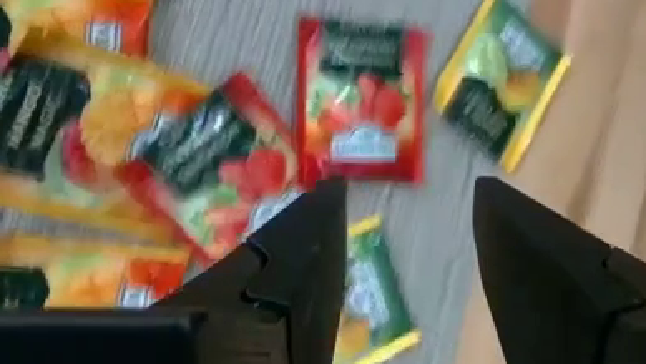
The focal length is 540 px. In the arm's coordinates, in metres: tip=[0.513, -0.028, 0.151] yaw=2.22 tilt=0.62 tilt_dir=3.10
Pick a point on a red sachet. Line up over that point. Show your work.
Red sachet: pixel (361, 98)
Spot straight below the gripper: (267, 189)
Offset right in the picture: about 0.043 m
Offset up in the picture: about 0.042 m
Picture right, in the arm's axes = (cos(yaw), sin(yaw)) = (cos(2.22), sin(2.22)) = (-0.605, 0.797)
Picture up, in the arm's axes = (-sin(yaw), cos(yaw)) = (-0.797, -0.605)
Move = offset right * picture right + offset up * picture up = 0.043 * (-0.605, 0.797) + 0.042 * (-0.797, -0.605) = (-0.059, 0.009) m
New position = tip + move = (0.513, -0.028) + (-0.059, 0.009) = (0.454, -0.019) m
Length of the move = sqrt((-0.059)^2 + 0.009^2) = 0.060 m
Lined up already (within 0.02 m)? 0.060 >= 0.02, so no
